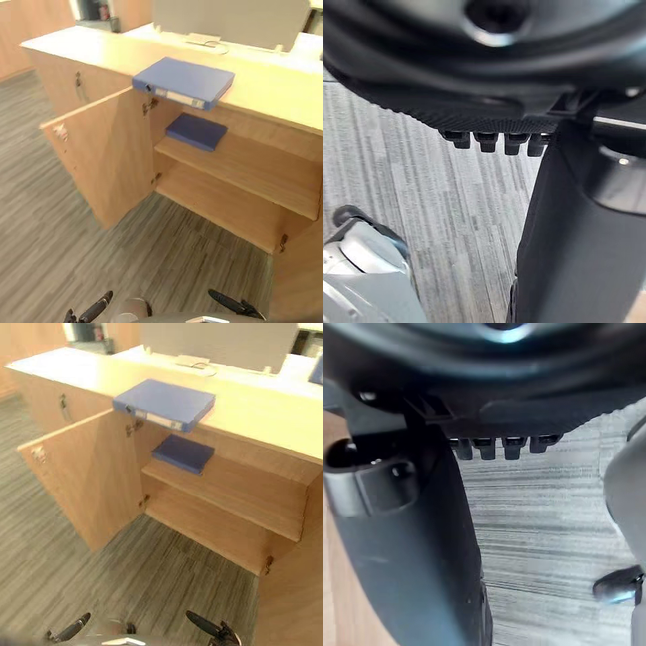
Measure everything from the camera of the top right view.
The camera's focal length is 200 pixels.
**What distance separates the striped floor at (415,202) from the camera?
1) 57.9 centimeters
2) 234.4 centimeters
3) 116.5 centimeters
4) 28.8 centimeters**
1)

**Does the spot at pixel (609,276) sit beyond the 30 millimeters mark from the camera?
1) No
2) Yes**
2)

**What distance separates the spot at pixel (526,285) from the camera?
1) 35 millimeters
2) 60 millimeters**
2)

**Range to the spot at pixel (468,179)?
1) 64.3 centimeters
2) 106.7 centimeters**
1)

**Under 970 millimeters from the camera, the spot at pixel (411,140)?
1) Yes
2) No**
1)

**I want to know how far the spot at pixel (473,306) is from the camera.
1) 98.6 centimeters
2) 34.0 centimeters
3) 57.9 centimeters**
3)

